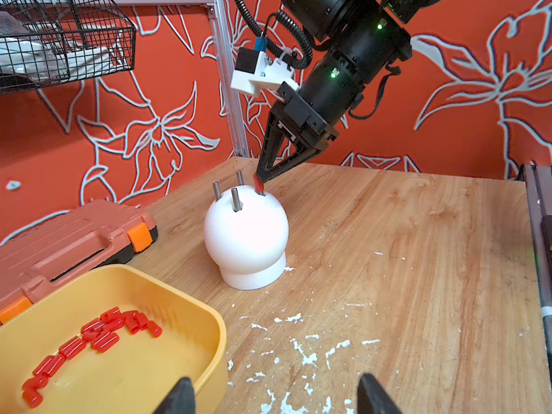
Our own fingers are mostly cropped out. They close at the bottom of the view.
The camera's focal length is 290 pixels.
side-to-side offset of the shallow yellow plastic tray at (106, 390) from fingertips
Left by 17.4 centimetres
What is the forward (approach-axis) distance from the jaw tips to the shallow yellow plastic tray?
13.7 centimetres
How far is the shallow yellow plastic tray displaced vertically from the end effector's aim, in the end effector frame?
Down by 19.7 centimetres
